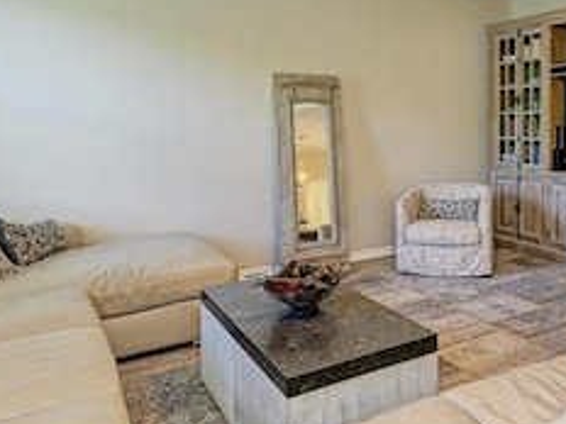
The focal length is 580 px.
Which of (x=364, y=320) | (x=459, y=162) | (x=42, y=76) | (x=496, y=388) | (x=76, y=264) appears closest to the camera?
(x=496, y=388)

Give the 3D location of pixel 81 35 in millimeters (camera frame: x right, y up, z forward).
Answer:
(-1244, 1201, 4153)

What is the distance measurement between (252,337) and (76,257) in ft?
5.42

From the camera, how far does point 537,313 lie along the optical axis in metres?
3.50

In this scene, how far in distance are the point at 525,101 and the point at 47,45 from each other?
3.79 metres

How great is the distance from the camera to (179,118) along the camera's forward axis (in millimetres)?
4462

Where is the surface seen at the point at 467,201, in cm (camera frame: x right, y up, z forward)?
(157, 9, 472)

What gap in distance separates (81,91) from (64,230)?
2.94ft

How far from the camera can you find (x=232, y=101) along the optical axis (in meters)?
4.57

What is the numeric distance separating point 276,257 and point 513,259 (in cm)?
199

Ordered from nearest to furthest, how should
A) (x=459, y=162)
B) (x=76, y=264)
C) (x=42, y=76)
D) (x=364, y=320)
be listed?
1. (x=364, y=320)
2. (x=76, y=264)
3. (x=42, y=76)
4. (x=459, y=162)

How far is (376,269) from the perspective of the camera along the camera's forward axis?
4.78 m

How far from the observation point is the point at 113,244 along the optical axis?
3889 mm

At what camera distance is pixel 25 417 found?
193 centimetres

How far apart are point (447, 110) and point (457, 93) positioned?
211 mm

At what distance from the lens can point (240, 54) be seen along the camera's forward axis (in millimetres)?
4530

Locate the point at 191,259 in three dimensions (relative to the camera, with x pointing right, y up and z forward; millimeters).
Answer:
(-433, -226, 3513)

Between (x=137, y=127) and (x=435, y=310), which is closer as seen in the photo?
(x=435, y=310)

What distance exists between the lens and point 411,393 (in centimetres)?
216

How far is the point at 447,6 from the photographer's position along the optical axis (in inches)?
201

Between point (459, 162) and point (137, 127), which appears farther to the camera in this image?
point (459, 162)

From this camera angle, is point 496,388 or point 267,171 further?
point 267,171

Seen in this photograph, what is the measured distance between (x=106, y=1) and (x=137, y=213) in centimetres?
145
